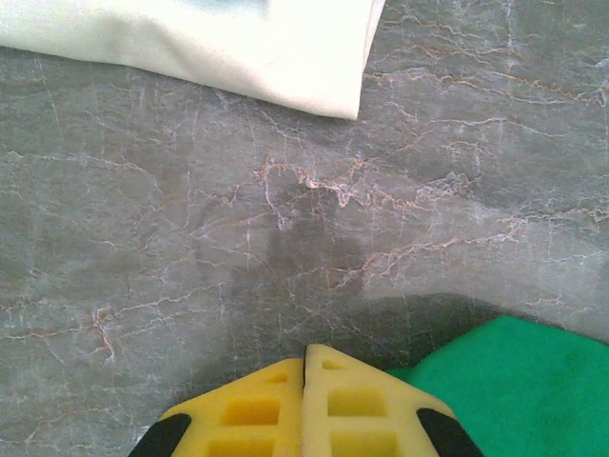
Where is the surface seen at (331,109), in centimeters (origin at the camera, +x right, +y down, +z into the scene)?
(1.1, -4.3, 13.4)

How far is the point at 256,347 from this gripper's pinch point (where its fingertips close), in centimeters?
6.0

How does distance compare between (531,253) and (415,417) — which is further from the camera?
(531,253)

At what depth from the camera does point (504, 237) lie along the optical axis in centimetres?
14.7

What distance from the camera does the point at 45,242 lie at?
0.146 m

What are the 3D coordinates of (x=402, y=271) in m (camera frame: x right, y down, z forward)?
(0.040, 0.017, 0.148)

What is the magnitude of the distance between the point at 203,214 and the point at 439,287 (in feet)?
0.319

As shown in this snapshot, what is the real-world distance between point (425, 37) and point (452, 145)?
0.043 metres

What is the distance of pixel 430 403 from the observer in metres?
0.065

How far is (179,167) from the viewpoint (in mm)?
145

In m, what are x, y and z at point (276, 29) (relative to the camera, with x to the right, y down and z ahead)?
(-0.008, -0.066, 0.124)

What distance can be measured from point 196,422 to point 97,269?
0.107m

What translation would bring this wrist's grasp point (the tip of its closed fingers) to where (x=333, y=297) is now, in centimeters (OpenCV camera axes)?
(1.2, -0.8, 5.5)

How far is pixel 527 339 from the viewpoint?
5.85 inches

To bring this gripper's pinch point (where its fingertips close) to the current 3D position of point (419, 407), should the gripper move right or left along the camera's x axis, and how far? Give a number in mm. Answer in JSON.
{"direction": "right", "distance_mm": 19}

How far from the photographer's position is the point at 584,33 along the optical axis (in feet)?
0.472

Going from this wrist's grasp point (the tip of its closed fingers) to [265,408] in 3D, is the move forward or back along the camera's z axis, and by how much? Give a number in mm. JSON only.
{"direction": "back", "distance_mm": 22}

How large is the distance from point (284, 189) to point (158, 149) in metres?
0.052

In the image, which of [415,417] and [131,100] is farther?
[131,100]

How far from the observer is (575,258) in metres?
0.148

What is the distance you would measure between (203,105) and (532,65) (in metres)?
0.129

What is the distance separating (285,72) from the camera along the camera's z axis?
0.128m

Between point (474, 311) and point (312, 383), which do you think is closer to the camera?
point (312, 383)

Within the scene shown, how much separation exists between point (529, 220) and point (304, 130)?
0.314 feet

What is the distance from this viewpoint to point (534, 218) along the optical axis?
14.7 centimetres
